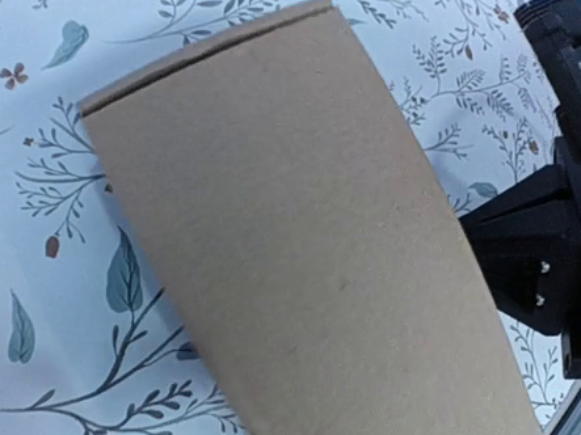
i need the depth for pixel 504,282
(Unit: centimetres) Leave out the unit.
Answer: 19.1
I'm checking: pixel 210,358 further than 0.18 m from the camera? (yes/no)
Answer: no
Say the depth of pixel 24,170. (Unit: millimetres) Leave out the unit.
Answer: 151
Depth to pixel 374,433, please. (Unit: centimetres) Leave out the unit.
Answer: 12.6
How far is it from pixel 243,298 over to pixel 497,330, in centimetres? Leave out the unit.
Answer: 8.6
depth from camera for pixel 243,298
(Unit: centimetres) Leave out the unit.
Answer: 12.6
